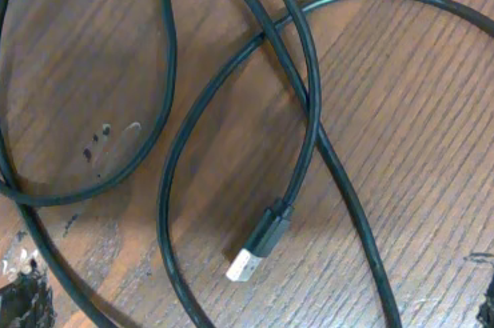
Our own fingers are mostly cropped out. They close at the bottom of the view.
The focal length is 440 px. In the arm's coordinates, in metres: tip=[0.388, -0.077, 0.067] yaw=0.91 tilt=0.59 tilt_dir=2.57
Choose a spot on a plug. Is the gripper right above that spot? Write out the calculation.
Plug: pixel (273, 224)
Where the gripper would land: (270, 275)
Offset right in the picture ≈ 0.002 m
Offset up in the picture ≈ 0.019 m
Picture right, in the arm's axes = (cos(yaw), sin(yaw)) = (cos(0.91), sin(0.91)) = (0.614, 0.790)
Picture up, in the arm's axes = (-sin(yaw), cos(yaw)) = (-0.790, 0.614)
Move = offset right × picture right + offset up × picture up = 0.002 × (0.614, 0.790) + 0.019 × (-0.790, 0.614) = (-0.014, 0.013) m
New position = tip + move = (0.388, -0.077) + (-0.014, 0.013) = (0.374, -0.064) m
Distance to move = √((-0.014)² + 0.013²) = 0.019 m
Lined up (within 0.02 m)? 0.019 < 0.02, so yes
